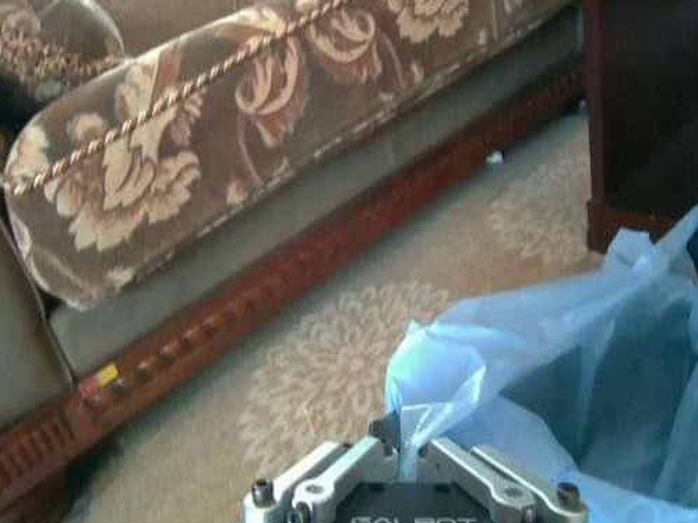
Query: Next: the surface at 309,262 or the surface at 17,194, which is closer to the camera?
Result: The surface at 17,194 is closest.
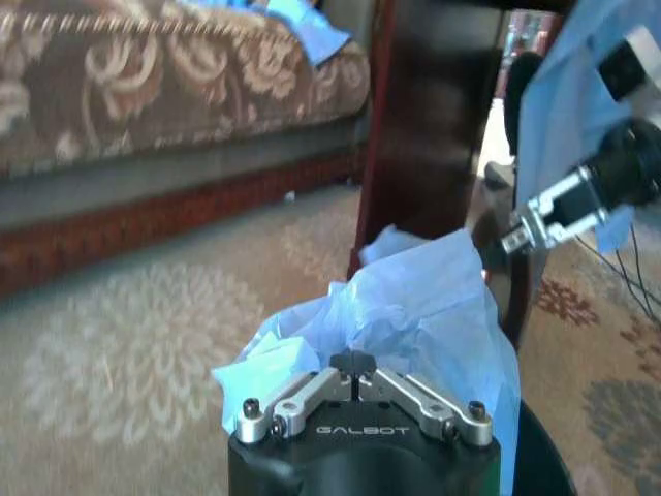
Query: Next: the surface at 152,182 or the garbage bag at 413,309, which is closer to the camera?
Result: The garbage bag at 413,309 is closest.
